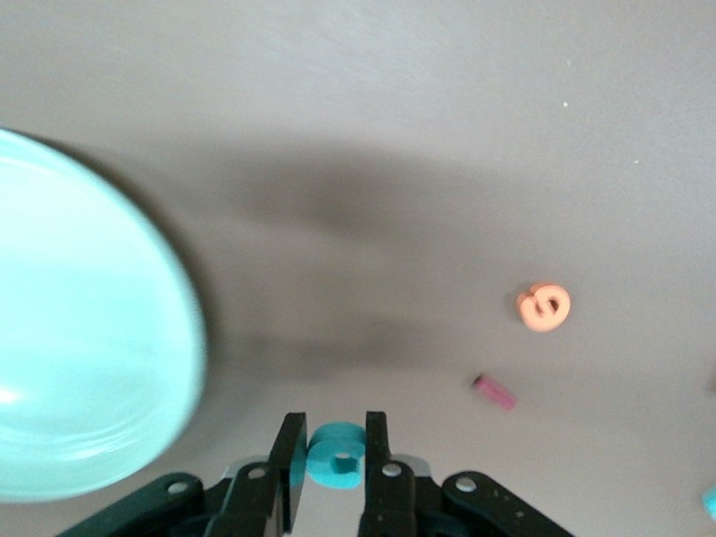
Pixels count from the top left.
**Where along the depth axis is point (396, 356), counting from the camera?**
Close to 9.8 in.

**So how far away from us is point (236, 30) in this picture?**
That's 7.4 in.

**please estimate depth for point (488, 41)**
Estimated at 7.6 in.

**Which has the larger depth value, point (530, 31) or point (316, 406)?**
Point (316, 406), it's more distant.

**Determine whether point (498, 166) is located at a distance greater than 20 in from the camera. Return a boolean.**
False

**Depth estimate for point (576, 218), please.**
Maybe 8.8 in.

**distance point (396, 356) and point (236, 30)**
roughly 7.1 in

